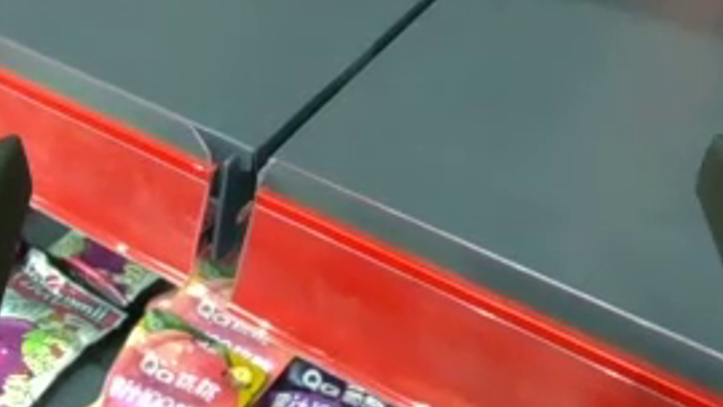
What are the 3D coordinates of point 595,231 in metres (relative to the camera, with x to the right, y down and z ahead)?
(0.062, 0.008, 0.240)

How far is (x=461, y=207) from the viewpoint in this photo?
242mm

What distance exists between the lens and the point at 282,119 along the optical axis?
268 millimetres

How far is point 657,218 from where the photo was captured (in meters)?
0.25

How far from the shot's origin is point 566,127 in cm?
27.4

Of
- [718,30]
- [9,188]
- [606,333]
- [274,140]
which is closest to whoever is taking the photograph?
[9,188]

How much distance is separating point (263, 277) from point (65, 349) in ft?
1.68

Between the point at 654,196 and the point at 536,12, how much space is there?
0.326 ft

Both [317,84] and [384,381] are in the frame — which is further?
[317,84]

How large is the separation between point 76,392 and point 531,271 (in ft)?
1.80

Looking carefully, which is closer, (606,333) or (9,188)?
(9,188)

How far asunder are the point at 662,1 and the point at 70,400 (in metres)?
0.54

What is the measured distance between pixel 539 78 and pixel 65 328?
54.7 centimetres

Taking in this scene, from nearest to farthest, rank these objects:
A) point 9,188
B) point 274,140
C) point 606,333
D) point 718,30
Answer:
point 9,188 → point 606,333 → point 274,140 → point 718,30

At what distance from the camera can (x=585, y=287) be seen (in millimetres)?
224

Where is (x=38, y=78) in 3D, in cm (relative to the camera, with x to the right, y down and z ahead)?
(-10.7, -4.1, 28.9)

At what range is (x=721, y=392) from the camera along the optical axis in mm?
209

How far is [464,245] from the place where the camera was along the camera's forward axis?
0.23 metres

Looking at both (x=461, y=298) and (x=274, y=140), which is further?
(x=274, y=140)

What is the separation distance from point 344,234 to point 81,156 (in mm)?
96

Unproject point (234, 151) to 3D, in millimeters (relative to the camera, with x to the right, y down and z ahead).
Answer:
(-37, -15, 257)

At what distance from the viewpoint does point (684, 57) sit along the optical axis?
307 millimetres

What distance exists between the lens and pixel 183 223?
26.3cm
